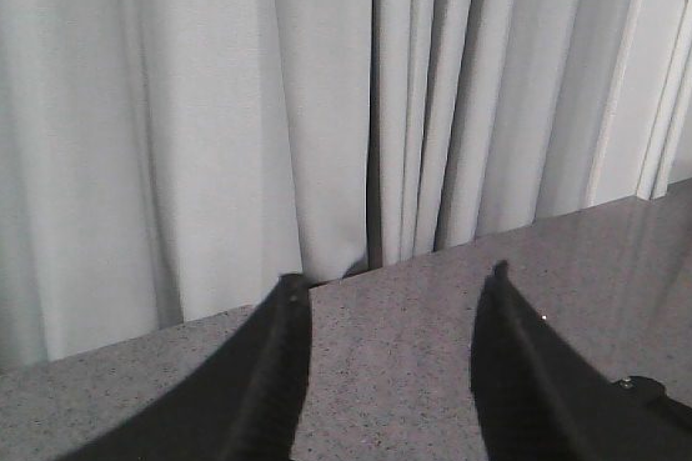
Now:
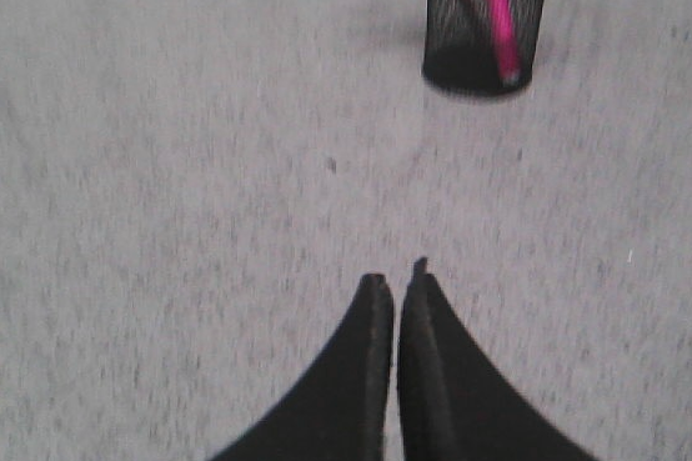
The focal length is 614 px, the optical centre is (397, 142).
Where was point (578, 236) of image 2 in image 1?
out of view
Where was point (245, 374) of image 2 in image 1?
out of view
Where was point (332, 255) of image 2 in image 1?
out of view
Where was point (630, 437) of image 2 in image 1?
out of view
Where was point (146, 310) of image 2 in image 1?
out of view
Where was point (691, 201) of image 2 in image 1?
out of view
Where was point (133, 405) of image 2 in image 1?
out of view
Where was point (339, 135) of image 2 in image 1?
out of view
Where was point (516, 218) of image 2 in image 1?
out of view
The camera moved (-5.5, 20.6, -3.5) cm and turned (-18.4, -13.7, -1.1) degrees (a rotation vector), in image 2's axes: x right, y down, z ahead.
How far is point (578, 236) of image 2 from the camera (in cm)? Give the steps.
In image 1: out of view, so can't triangulate
Depth by eye ~ 32.9 cm
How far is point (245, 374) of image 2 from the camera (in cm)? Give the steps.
In image 1: out of view, so can't triangulate
Depth by eye ~ 26.6 cm
